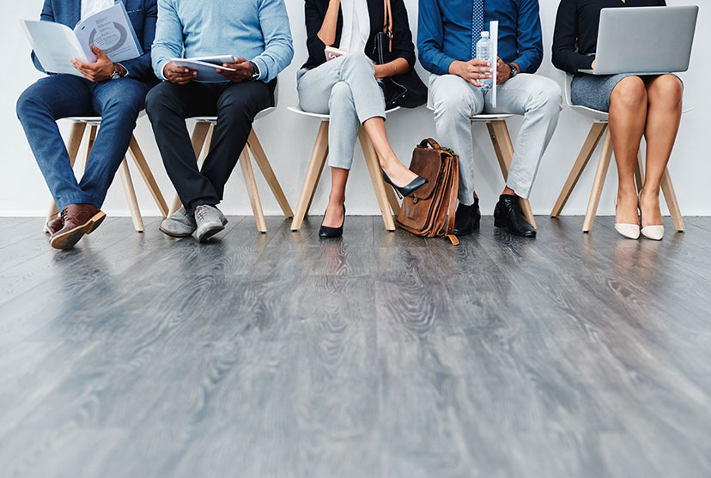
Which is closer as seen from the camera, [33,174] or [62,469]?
[62,469]

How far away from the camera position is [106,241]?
6.48 feet

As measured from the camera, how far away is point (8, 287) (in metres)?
1.36

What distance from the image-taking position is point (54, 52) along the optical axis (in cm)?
195

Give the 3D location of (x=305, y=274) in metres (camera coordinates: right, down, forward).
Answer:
(-0.12, 0.08, 1.46)

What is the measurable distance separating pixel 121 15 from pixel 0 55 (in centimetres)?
99

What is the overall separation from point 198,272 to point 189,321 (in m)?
0.40

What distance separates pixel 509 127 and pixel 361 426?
2.09 metres

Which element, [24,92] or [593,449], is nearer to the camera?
[593,449]

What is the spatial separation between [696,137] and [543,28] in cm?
78

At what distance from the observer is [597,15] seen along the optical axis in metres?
2.24

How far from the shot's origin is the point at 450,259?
5.34 ft

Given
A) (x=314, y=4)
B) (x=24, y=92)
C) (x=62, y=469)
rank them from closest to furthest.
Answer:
(x=62, y=469), (x=24, y=92), (x=314, y=4)

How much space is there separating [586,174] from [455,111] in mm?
868

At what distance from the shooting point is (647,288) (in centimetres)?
131

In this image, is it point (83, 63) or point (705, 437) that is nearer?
point (705, 437)

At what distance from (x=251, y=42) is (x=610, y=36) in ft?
3.88

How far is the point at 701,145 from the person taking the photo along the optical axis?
2.57 metres

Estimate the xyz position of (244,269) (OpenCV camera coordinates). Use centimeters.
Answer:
(-27, 7, 153)

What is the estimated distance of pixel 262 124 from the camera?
260 centimetres

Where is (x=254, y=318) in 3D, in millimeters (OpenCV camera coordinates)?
(-182, 144, 1112)

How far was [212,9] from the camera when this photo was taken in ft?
6.95

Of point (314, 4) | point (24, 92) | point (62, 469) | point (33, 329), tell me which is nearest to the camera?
point (62, 469)
